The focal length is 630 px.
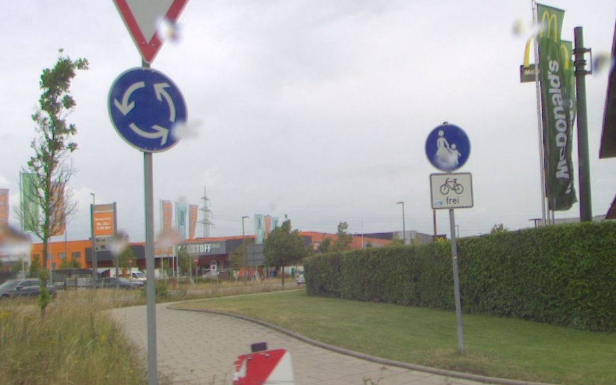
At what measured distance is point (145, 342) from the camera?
1157cm

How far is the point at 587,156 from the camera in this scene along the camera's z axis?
53.2m

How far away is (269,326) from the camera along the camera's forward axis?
12868 millimetres

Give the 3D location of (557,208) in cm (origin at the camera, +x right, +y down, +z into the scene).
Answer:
(1022, 62, 2552)

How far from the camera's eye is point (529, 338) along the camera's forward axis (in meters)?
9.57

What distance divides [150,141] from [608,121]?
37366mm

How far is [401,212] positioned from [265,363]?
2.64m

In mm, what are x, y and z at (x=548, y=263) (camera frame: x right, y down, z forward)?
(4200, 1188, 10792)

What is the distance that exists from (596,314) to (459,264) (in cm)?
423

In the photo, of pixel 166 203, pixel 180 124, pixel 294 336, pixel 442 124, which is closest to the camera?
pixel 180 124

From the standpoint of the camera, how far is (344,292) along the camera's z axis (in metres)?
20.9

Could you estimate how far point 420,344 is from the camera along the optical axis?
30.0 ft

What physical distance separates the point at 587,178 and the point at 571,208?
1059 inches

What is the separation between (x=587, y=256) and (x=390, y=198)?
154 inches

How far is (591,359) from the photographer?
7.43 metres

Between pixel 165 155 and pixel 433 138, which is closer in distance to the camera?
pixel 165 155

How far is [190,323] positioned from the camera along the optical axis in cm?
1460

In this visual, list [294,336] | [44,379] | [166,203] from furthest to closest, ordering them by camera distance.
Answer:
[166,203]
[294,336]
[44,379]

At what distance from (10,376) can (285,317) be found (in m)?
7.26

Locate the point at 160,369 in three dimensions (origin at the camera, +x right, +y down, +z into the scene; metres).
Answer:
(-1.99, 2.32, 8.56)

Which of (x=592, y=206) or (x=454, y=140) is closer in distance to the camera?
(x=454, y=140)

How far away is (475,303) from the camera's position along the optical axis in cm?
1328

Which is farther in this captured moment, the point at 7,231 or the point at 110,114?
the point at 7,231
